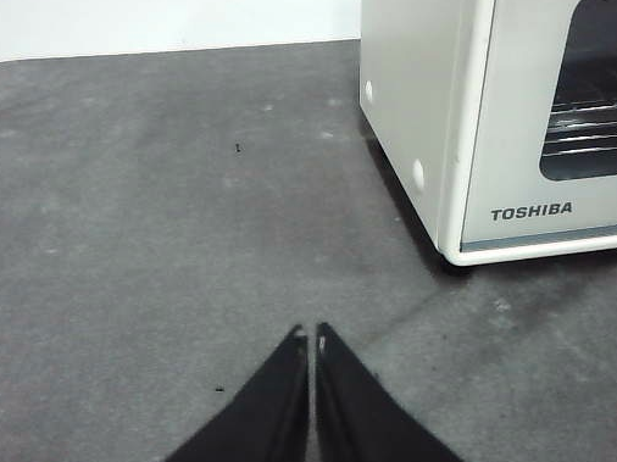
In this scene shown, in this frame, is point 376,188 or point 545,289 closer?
point 545,289

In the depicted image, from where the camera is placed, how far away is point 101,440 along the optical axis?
0.787 ft

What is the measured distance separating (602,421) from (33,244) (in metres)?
0.331

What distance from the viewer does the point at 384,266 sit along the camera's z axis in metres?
0.325

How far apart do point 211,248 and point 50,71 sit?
413 millimetres

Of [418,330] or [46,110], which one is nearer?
[418,330]

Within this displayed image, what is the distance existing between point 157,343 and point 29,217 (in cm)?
16.7

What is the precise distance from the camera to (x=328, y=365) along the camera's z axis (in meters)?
0.099

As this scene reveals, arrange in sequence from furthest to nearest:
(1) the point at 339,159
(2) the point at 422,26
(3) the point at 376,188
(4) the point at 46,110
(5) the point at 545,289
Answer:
(4) the point at 46,110, (1) the point at 339,159, (3) the point at 376,188, (5) the point at 545,289, (2) the point at 422,26

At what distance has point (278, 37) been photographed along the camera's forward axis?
2.217ft

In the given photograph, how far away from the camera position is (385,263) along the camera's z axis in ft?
1.074

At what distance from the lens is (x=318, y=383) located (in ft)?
0.331

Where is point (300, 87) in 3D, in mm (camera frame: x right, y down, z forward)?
(-8, -149, 566)

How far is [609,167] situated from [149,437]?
243 millimetres

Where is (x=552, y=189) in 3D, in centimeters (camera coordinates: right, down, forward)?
(11.7, -2.0, 26.5)

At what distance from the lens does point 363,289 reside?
1.017 feet

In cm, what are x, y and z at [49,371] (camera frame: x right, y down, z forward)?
(-12.5, 6.7, 27.2)

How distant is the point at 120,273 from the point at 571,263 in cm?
26.2

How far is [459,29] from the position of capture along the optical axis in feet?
0.728

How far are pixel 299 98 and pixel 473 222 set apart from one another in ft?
1.027

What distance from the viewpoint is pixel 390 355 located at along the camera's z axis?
0.889 ft

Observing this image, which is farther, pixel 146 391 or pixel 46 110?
pixel 46 110

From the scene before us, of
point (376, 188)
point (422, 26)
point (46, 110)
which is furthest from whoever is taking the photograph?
point (46, 110)
